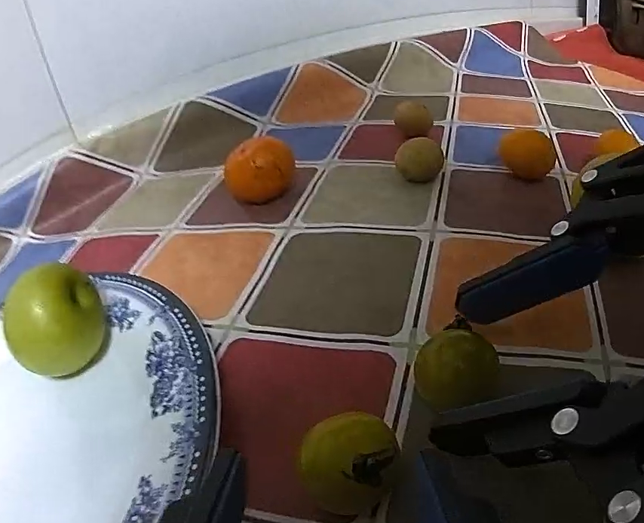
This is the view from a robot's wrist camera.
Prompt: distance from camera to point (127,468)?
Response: Approximately 13.9 centimeters.

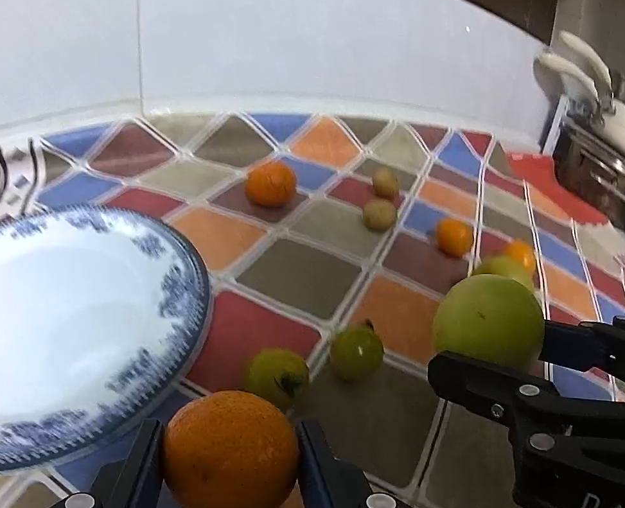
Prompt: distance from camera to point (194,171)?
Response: Approximately 37.2 centimeters.

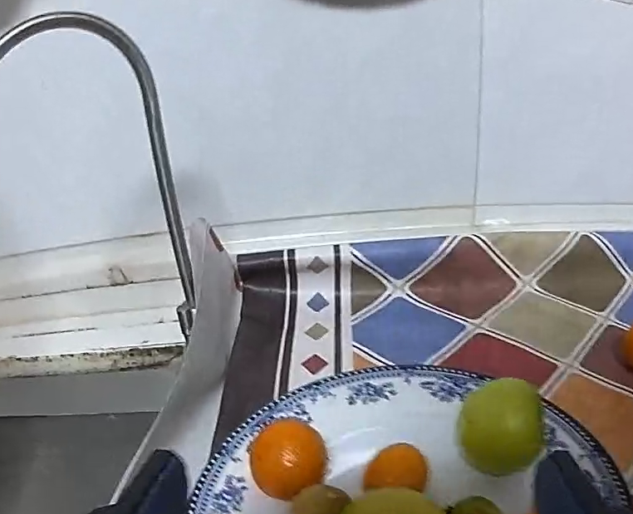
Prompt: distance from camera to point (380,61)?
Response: Approximately 36.0 centimeters.

